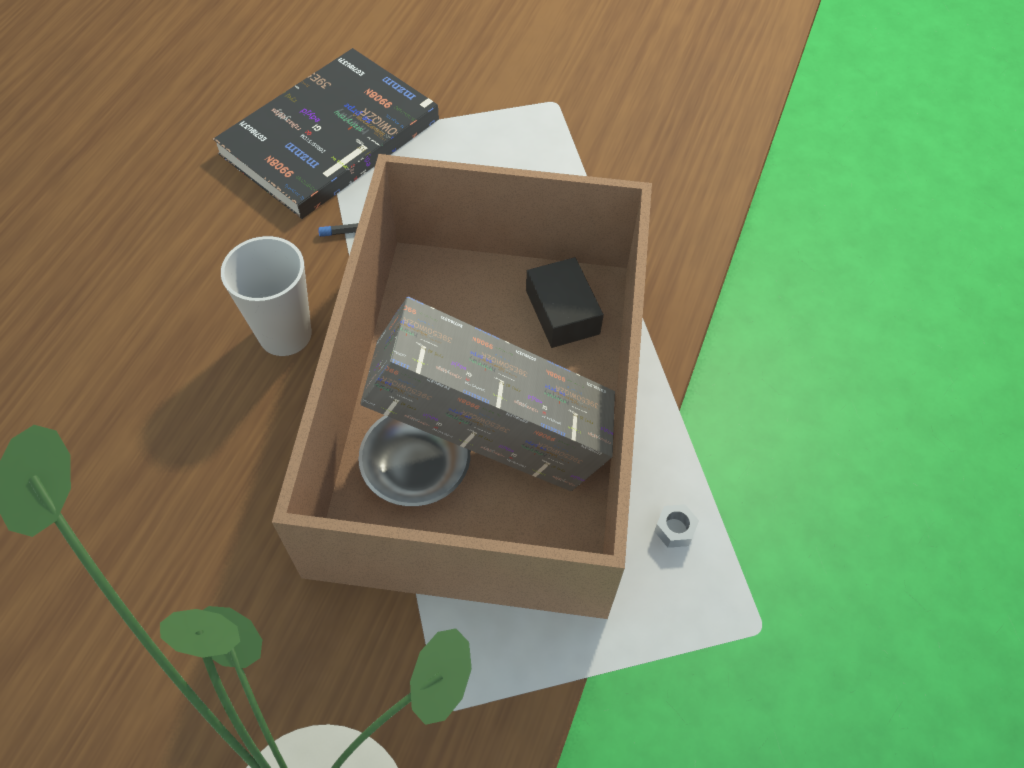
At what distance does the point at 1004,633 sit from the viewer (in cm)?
145.3

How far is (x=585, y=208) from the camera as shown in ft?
2.902

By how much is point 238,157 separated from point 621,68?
18.50 inches

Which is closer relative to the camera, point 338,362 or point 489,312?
point 338,362

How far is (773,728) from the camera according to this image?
137.2cm

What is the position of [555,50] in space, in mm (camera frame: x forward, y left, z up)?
(1135, -54, 414)

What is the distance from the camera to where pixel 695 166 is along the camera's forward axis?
1.035m

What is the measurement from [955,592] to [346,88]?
3.989ft

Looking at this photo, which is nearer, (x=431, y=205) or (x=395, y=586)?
(x=395, y=586)

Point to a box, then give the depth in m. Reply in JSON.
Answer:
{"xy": [490, 396], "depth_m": 0.729}

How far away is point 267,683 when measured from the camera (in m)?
0.730

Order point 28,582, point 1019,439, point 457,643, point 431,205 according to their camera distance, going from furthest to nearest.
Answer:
point 1019,439 > point 431,205 > point 28,582 > point 457,643

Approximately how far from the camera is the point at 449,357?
730mm

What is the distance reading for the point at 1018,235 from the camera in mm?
1889

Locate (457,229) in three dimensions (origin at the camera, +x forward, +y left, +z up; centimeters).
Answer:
(93.5, 5.6, 15.8)

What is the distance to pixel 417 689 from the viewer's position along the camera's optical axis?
1.616 feet

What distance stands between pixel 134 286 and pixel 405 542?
0.458 m

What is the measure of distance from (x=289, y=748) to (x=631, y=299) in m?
0.456
